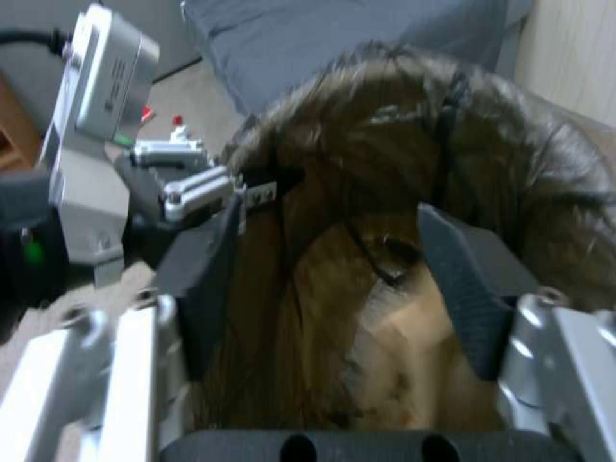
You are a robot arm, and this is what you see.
Q: depth of the spot at (21,136)
Give it in cm.
A: 151 centimetres
Q: What depth does the camera see the spot at (260,97) at in cm?
A: 64 centimetres
Q: Quick one: depth of the spot at (31,98) in cm?
A: 163 centimetres
Q: The spot at (203,110) or the spot at (376,25), which one's closer?
A: the spot at (376,25)
Q: If I'm looking through this camera, how far away is the spot at (529,20) in cm?
A: 88 centimetres
Q: Is the spot at (160,125) less than 60 centimetres from the camera?
A: no
